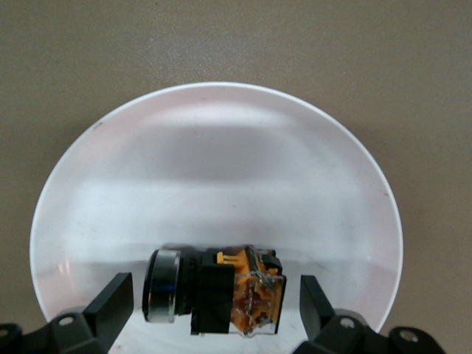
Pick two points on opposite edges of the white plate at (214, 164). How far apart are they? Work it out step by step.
Real size ≈ 17.2 cm
Opposite edges: (34, 217), (398, 217)
Apparent size = 398 − 34 = 364 px
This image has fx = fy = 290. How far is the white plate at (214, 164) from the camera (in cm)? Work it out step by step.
Depth = focal length × real size / apparent size = 290 × 17.2 / 364 = 13.7 cm
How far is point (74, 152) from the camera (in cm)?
12.6
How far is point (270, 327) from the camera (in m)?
0.139
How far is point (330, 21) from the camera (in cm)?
13.6
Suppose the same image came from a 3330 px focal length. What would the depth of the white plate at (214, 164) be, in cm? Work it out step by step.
Depth = focal length × real size / apparent size = 3330 × 17.2 / 364 = 157.4 cm
